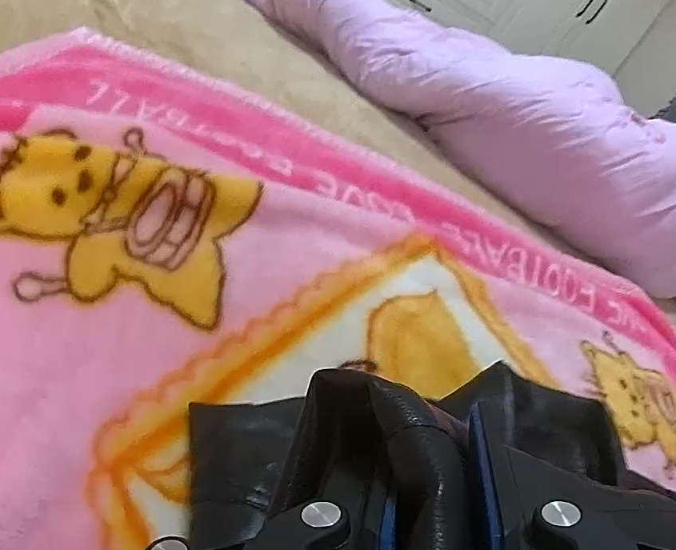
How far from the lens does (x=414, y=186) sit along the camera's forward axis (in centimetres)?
58.8

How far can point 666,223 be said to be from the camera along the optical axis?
72.7cm

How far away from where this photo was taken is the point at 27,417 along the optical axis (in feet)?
0.66

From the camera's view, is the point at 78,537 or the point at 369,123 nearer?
the point at 78,537

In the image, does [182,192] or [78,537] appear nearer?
[78,537]

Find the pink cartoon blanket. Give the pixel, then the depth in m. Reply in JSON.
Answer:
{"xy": [59, 304], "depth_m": 0.258}

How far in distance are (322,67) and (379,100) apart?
0.14 m

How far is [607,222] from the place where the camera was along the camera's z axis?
0.74m

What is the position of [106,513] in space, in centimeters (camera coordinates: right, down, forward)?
(-11.2, 10.5, 19.0)

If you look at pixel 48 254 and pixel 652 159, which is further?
pixel 652 159

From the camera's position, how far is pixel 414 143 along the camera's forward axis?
825mm

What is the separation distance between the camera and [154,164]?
0.36 metres

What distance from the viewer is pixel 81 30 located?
0.53 metres

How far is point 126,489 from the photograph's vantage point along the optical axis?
0.672 ft

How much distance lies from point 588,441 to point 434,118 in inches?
26.45

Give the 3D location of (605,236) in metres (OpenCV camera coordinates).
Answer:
(0.457, -0.072, 0.761)

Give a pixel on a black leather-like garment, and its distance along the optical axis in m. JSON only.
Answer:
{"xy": [427, 512], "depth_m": 0.079}

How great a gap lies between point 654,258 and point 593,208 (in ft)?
0.60

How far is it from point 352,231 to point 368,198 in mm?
91
